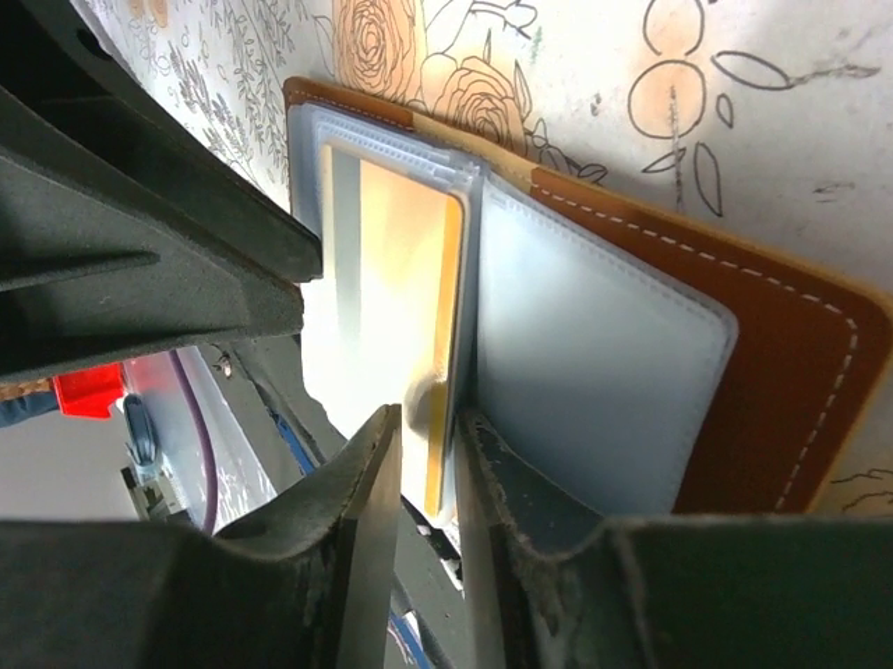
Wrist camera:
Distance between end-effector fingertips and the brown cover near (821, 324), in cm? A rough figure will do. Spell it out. nine centimetres
